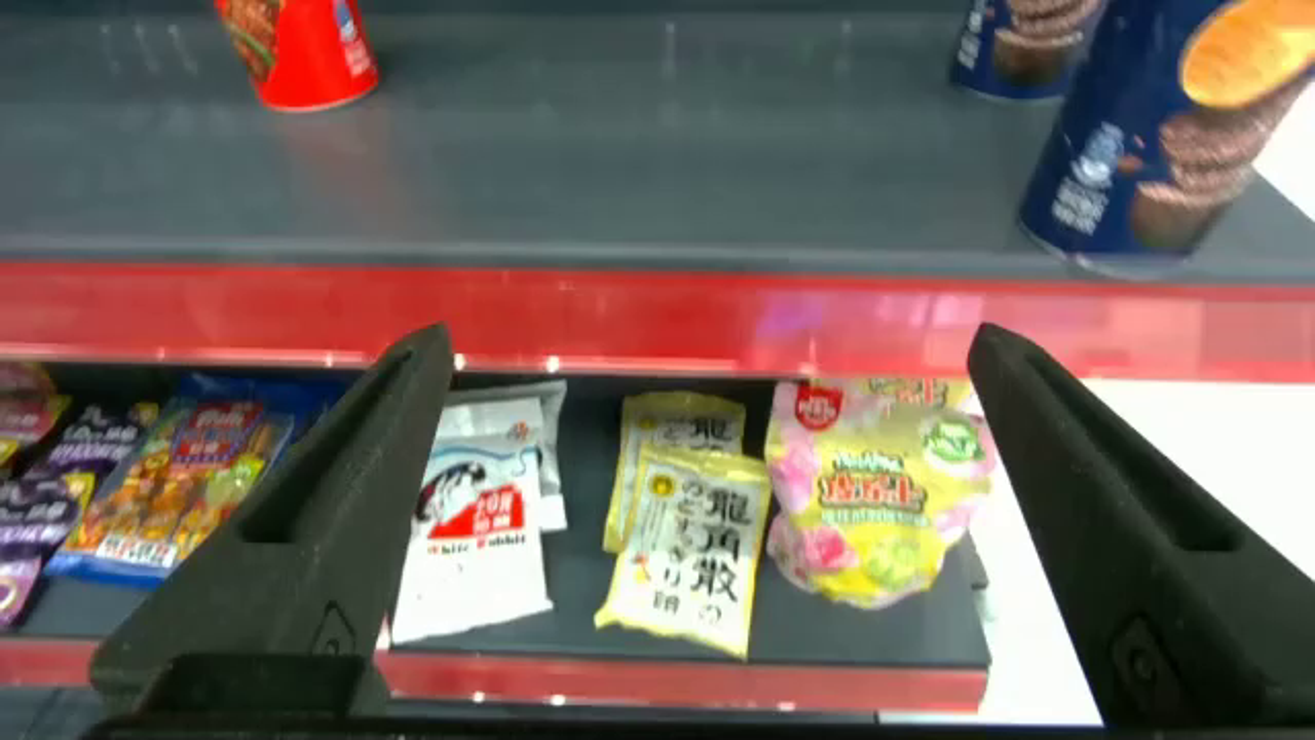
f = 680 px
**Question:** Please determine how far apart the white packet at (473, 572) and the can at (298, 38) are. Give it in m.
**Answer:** 0.434 meters.

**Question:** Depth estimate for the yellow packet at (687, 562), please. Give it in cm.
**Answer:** 60.3 centimeters.

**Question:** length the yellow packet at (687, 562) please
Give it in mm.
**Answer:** 179 millimeters.

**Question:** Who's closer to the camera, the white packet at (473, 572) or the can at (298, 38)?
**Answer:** The can.

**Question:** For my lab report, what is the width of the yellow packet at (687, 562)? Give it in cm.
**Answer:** 11.5 centimeters.

